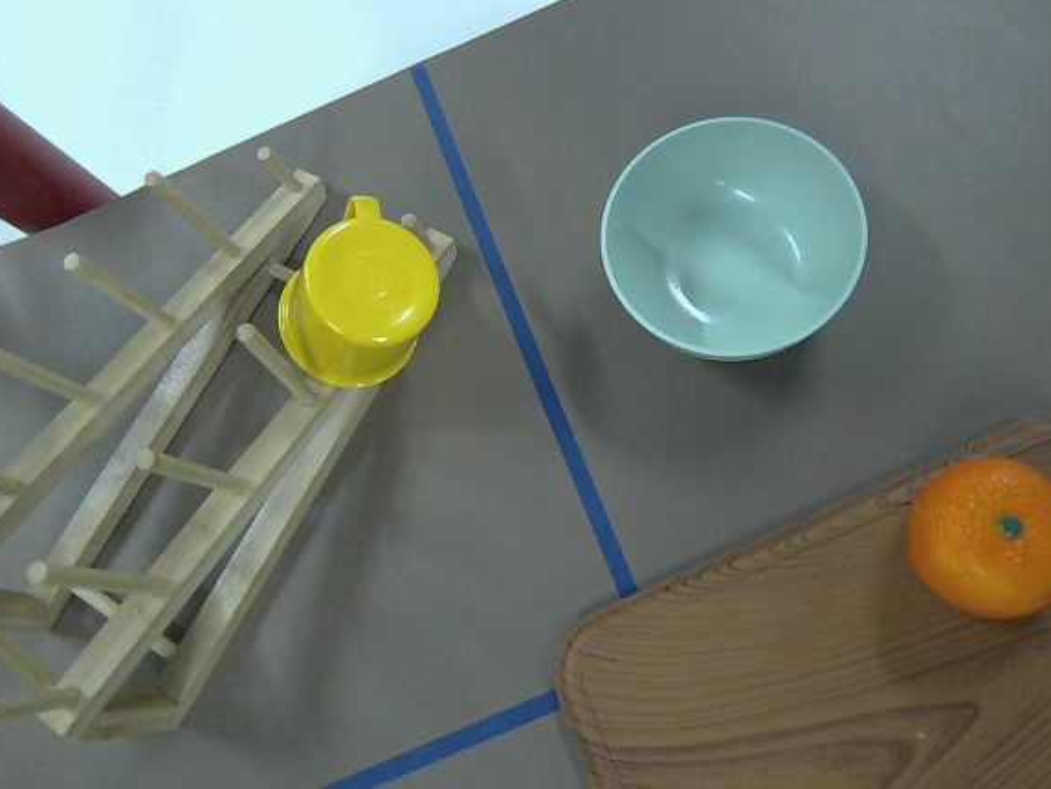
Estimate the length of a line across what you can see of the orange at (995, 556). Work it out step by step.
Real size ≈ 6.9 cm
Edge pixels: (995, 459), (995, 617)
Apparent size = 617 − 459 = 158 px
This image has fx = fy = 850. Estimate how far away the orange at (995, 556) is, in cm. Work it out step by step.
Depth = focal length × real size / apparent size = 850 × 6.9 / 158 = 37.1 cm
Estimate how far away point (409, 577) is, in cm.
46.2
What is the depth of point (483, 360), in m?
0.496
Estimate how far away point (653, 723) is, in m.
0.408
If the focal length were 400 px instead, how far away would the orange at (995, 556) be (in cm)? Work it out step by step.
Depth = focal length × real size / apparent size = 400 × 6.9 / 158 = 17.5 cm
